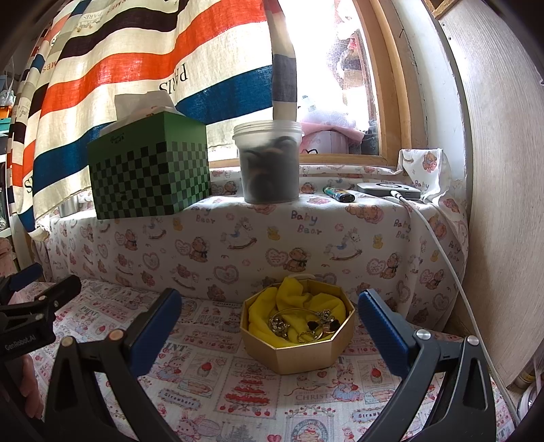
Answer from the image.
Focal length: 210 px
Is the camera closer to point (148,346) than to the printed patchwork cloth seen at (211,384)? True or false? True
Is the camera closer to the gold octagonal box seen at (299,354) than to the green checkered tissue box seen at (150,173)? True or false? True
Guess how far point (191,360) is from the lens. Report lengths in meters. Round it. Roughly 0.18 meters
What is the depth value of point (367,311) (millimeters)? Roughly 91 millimeters
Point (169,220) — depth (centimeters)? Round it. Roughly 26 centimeters
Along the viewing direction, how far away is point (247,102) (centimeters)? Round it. Roughly 26 centimeters
